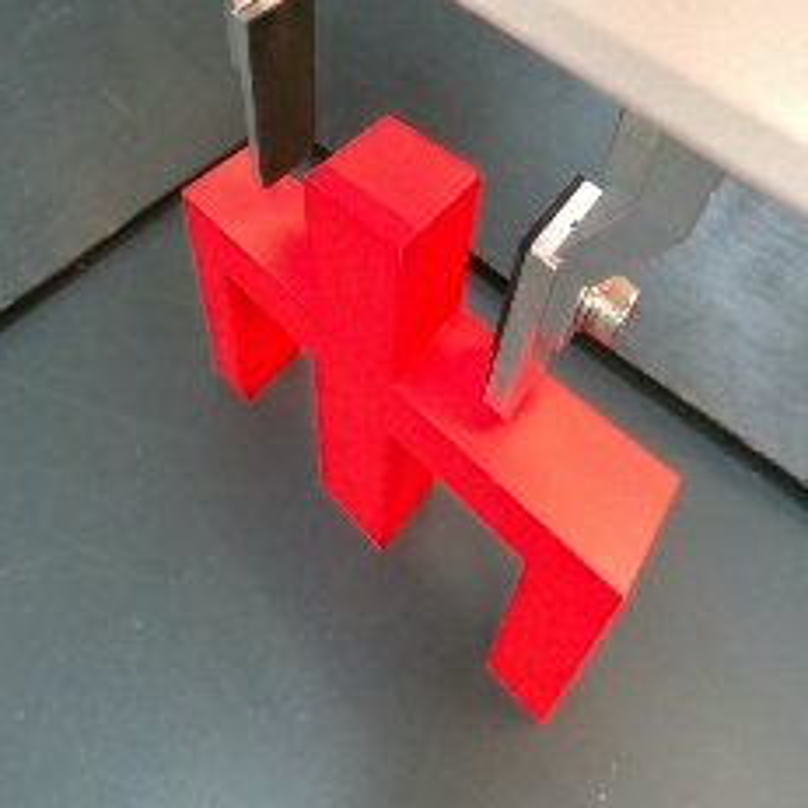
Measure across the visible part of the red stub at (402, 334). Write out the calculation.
Actual size ≈ 15.3 cm
Edge pixels: (242, 154), (629, 587)
Size in the image = √((629 − 242)² + (587 − 154)²) = 581 px
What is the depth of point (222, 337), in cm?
21.2
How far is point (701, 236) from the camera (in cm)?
21.4
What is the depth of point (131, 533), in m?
0.19
